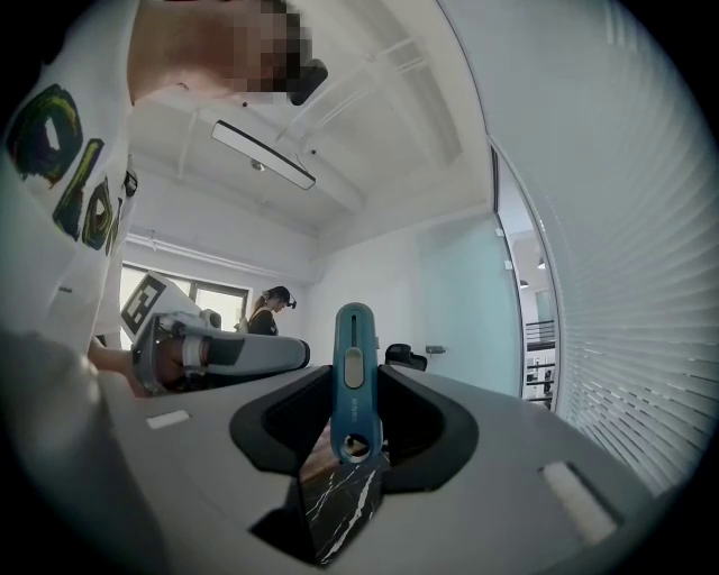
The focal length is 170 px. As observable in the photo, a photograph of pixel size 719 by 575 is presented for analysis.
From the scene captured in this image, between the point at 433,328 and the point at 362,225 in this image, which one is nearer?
the point at 433,328

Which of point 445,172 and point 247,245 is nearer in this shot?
point 445,172

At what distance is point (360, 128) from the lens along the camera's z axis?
5.436ft

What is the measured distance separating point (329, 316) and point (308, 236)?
5.529 ft

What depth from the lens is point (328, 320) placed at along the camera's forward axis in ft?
8.87

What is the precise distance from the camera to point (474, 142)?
1023mm

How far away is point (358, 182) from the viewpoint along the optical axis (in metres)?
2.49

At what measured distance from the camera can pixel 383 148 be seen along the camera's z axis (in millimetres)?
1938

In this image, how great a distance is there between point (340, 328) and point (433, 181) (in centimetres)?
265.9

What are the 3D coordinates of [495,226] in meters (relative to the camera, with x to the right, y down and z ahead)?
(1.428, -0.615, 1.454)

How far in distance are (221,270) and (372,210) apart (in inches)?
104.47

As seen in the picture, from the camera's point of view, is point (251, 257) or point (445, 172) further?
point (251, 257)

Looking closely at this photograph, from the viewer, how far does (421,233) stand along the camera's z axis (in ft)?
6.48

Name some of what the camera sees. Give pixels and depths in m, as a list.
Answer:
- knife (354,371): 0.099 m

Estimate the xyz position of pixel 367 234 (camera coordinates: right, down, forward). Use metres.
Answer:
(0.120, -0.780, 2.550)

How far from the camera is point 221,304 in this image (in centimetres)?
238.4

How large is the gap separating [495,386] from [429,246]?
1.65 meters

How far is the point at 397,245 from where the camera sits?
2170 millimetres
